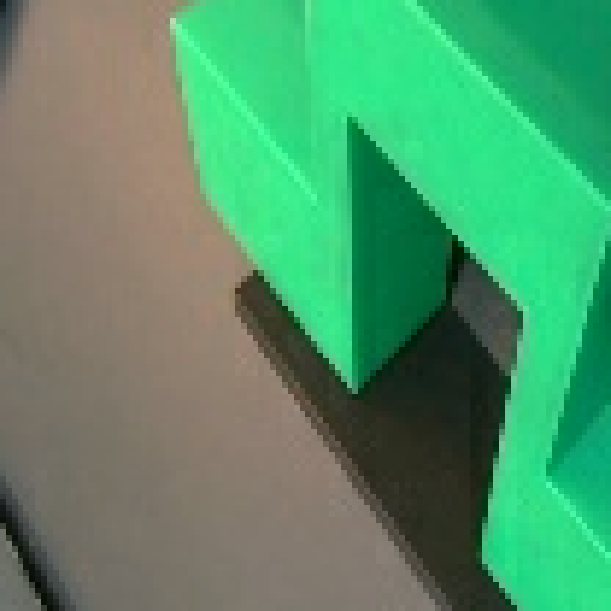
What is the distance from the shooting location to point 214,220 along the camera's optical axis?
0.285 metres

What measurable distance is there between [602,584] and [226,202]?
0.115 metres

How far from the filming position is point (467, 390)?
21.7 centimetres

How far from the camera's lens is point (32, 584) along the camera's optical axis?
34.7 cm

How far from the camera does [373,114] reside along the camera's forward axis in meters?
0.154

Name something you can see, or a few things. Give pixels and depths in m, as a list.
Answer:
- bright green stepped plastic block (455,196): 0.144 m

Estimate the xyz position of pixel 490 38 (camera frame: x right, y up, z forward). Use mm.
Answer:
(26, 28, 128)

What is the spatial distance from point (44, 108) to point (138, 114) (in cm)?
4.6

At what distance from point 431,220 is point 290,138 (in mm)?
34

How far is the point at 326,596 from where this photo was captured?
0.882 feet

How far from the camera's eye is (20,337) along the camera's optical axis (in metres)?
0.349

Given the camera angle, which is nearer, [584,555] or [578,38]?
[578,38]

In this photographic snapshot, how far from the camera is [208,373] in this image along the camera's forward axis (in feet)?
0.956

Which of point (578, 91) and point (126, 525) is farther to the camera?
point (126, 525)

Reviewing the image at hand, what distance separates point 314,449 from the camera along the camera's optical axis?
26.7 centimetres

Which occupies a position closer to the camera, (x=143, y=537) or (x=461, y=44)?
(x=461, y=44)

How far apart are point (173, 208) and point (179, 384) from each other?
1.64 inches

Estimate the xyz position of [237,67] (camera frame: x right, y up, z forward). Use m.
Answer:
(-0.014, 0.039, 0.203)
